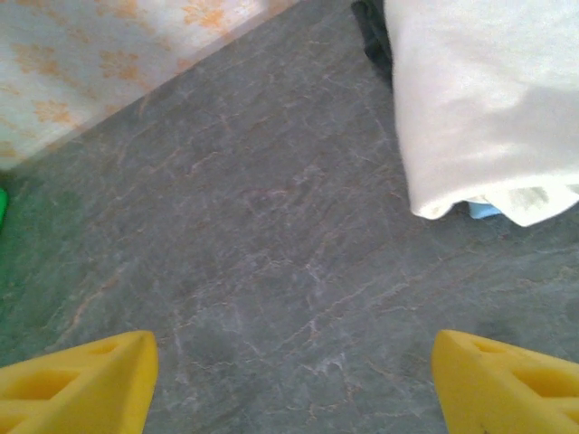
For the part of the blue cloth near column 479, row 210 to be deleted by the crop, which half of the frame should be trimmed off, right or left?
A) right
B) left
A
Which border of the image, left or right, is farther from the blue cloth near column 479, row 210?
A) left
B) right
A
